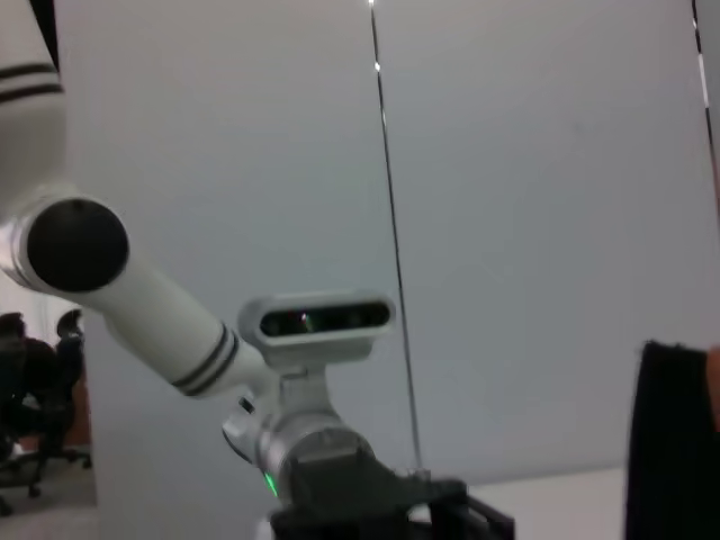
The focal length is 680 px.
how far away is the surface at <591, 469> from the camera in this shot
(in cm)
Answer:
Looks like 82.8 cm.
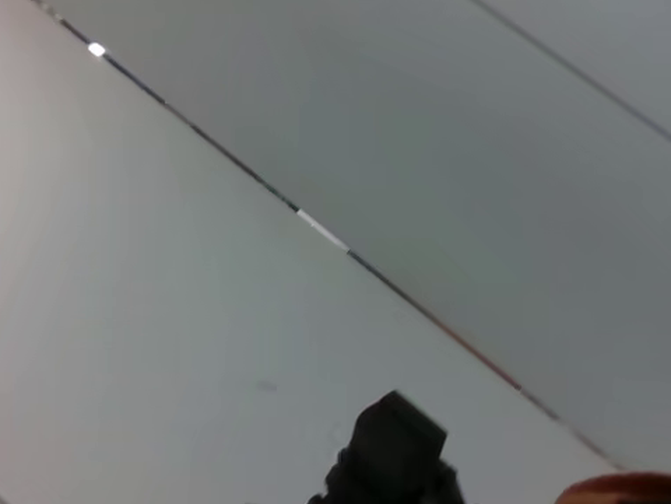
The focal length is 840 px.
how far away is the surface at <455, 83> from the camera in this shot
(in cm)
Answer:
Looks like 60.2 cm.
